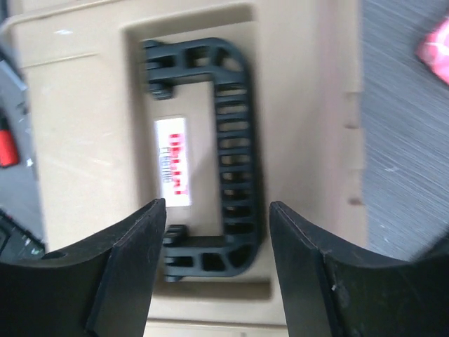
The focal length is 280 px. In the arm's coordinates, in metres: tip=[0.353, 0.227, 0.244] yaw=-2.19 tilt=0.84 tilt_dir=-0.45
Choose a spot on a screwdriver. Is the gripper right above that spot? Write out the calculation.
Screwdriver: at (10, 147)
Where the gripper would land: (221, 201)
Error right in the picture: about -0.385 m
Error up in the picture: about 0.042 m
Picture right, in the arm's axes = (cos(yaw), sin(yaw)) = (cos(-2.19), sin(-2.19)) = (-0.580, -0.814)
Picture up, in the arm's axes = (-sin(yaw), cos(yaw)) = (0.814, -0.580)
Move = error right * picture right + error up * picture up = -0.385 * (-0.580, -0.814) + 0.042 * (0.814, -0.580) = (0.257, 0.289) m
New position = tip + move = (0.353, 0.227) + (0.257, 0.289) = (0.610, 0.516) m
Length of the move = sqrt(0.257^2 + 0.289^2) = 0.387 m
Lined up (within 0.02 m)? 0.387 >= 0.02, so no
